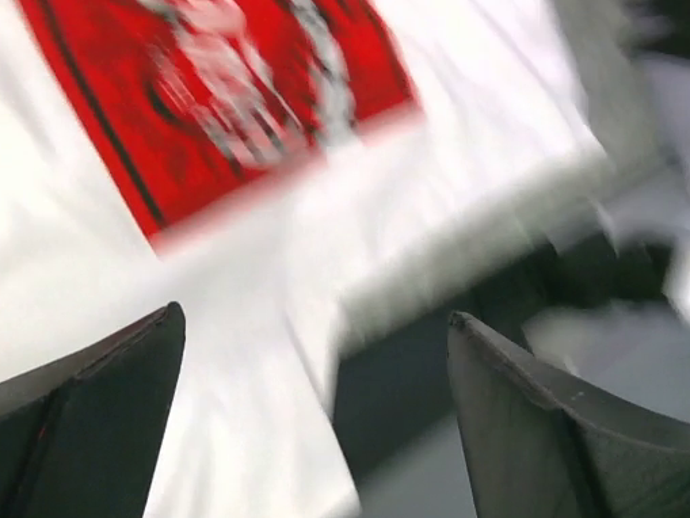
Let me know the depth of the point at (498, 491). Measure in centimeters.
10
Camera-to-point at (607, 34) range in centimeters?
60
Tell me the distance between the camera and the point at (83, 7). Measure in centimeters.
33
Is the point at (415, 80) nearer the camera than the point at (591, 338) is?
Yes.
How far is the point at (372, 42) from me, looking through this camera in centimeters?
44
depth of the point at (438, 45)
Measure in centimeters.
48
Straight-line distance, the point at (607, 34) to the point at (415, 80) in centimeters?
29
